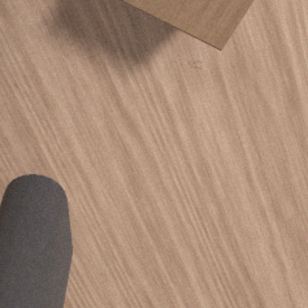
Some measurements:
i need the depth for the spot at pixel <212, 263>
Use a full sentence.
The spot at pixel <212, 263> appears at a camera distance of 0.298 meters.
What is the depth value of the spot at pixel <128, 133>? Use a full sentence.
The image puts the spot at pixel <128, 133> at a depth of 0.264 meters.
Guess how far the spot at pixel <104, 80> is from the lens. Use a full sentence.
The spot at pixel <104, 80> has a depth from the camera of 0.251 meters.
